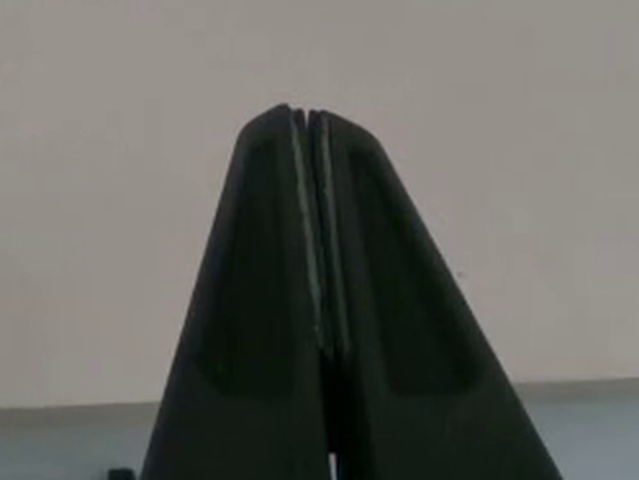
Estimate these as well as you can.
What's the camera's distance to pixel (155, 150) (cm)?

40.7

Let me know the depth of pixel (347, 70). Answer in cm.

44.4

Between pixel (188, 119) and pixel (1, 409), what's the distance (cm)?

16.7

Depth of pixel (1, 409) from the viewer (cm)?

33.1

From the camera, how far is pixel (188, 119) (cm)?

42.0

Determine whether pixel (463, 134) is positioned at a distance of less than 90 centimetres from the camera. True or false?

true

